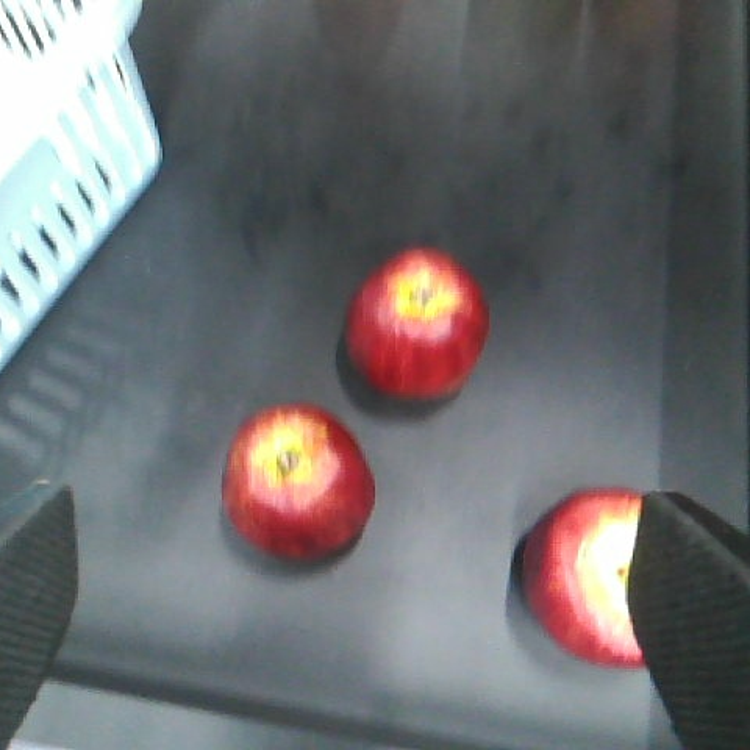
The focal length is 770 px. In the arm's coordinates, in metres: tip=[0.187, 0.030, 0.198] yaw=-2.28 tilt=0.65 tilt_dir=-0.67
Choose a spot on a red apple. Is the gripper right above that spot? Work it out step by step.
Red apple: at (297, 480)
Spot straight below the gripper: (367, 560)
Gap right in the image ≈ -0.031 m
Gap up in the image ≈ 0.034 m
Image right, in the arm's axes = (cos(yaw), sin(yaw)) = (cos(-2.28), sin(-2.28)) = (-0.651, -0.759)
Image up, in the arm's axes = (-sin(yaw), cos(yaw)) = (0.759, -0.651)
Move = gap right * image right + gap up * image up = -0.031 * (-0.651, -0.759) + 0.034 * (0.759, -0.651) = (0.046, 0.001) m
New position = tip + move = (0.187, 0.030) + (0.046, 0.001) = (0.233, 0.031) m
Length of the move = sqrt(0.046^2 + 0.001^2) = 0.046 m
Lined up (within 0.02 m)? 0.046 >= 0.02, so no
